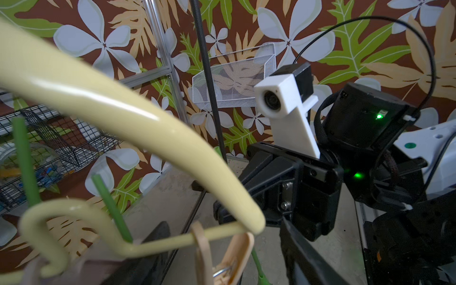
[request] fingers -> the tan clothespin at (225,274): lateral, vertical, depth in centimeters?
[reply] left 0.1 cm, down 2.8 cm and back 0.8 cm
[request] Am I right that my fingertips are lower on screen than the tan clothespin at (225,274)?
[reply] no
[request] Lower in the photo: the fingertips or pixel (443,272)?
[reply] pixel (443,272)
